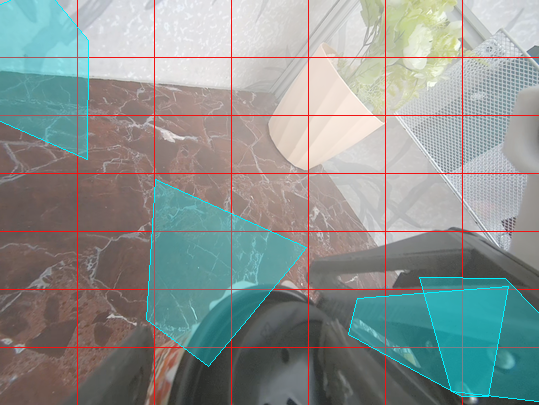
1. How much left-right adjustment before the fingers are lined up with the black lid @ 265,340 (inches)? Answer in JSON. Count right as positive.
{"right_in": 0.4}
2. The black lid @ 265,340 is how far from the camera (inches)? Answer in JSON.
{"answer_in": 3.2}
